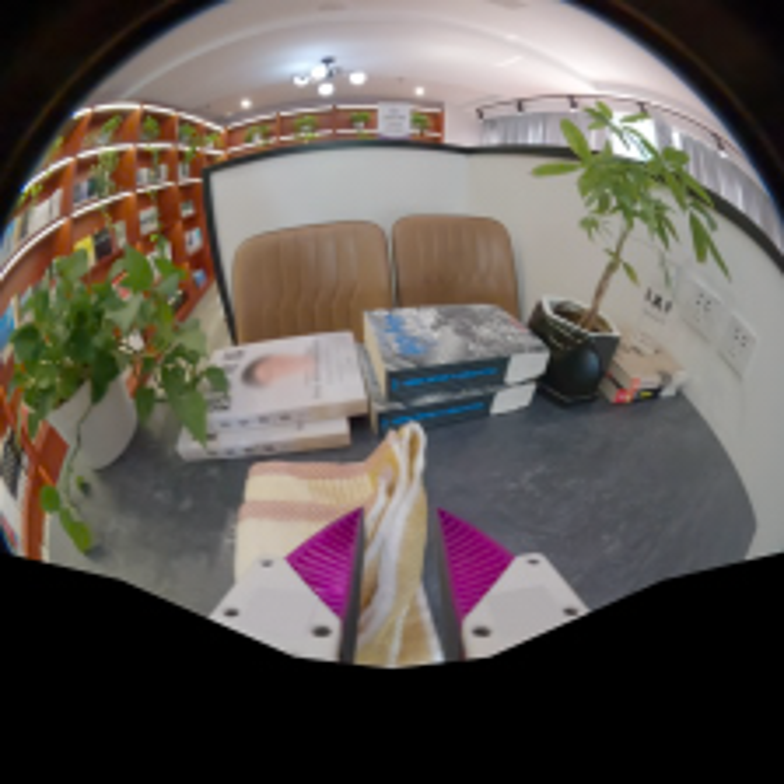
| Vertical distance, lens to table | 0.264 m |
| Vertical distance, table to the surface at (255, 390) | 0.050 m |
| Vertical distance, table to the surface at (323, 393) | 0.048 m |
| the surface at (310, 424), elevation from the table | 0.027 m |
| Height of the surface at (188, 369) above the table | 0.085 m |
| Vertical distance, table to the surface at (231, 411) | 0.049 m |
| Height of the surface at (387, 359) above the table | 0.086 m |
